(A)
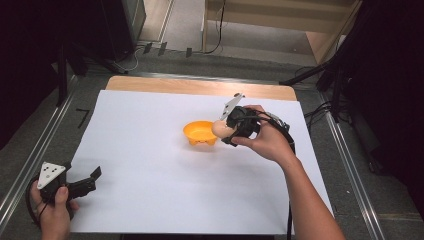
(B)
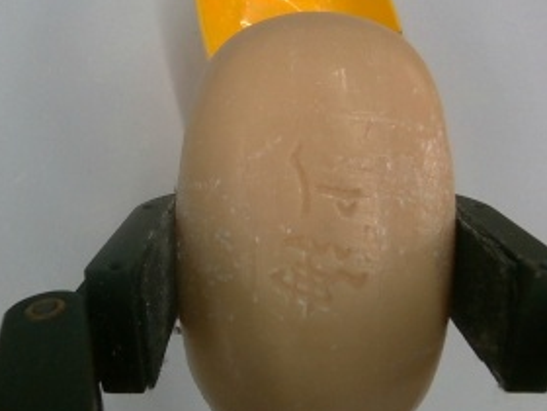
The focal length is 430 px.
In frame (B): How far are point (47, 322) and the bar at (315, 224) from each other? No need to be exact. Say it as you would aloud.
forty-four millimetres
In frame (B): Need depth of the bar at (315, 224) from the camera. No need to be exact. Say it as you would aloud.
seventy-four millimetres
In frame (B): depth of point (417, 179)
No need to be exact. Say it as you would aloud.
seventy-seven millimetres
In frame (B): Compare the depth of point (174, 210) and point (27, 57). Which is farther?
point (27, 57)
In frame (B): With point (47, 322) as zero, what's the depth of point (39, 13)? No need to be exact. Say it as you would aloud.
one hundred thirty-eight millimetres
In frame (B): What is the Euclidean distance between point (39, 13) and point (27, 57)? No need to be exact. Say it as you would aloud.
twenty-three millimetres
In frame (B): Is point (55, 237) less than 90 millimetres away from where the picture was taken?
no
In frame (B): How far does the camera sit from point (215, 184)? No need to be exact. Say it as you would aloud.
seventy-seven millimetres
